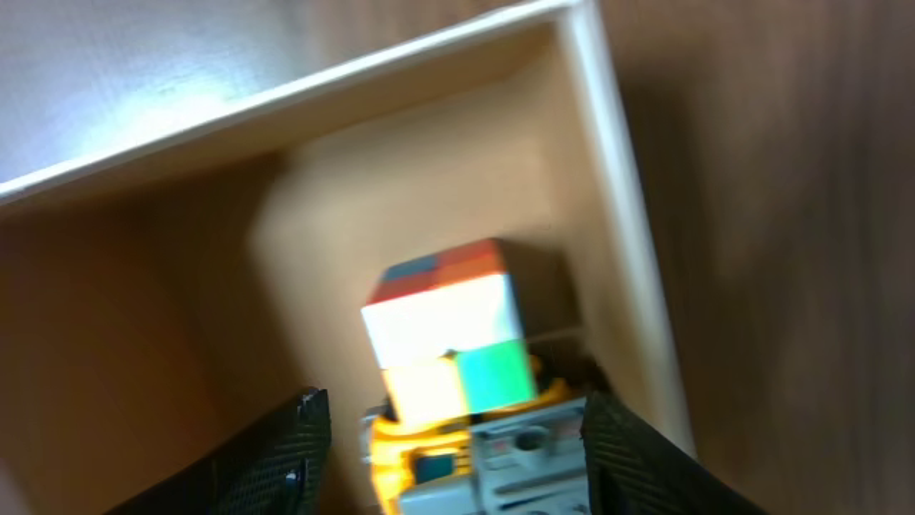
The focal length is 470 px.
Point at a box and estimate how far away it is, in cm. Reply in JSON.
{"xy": [202, 243], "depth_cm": 21.0}
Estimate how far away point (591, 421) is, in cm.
9.2
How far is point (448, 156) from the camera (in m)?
0.198
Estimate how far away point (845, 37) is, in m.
0.183
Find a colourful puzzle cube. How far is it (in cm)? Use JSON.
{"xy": [439, 312], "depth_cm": 16.7}
